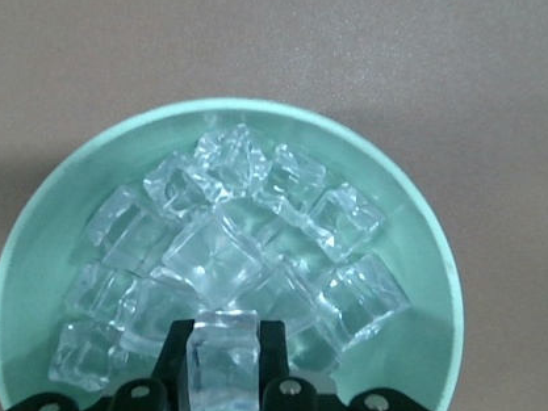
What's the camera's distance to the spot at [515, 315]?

20.7 cm

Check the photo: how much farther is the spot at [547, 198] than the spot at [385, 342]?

2.7 cm

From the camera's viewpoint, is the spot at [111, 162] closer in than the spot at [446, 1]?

yes

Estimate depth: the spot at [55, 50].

18.1 cm

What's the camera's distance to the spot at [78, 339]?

16.4 cm

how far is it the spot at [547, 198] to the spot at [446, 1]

8.6 cm

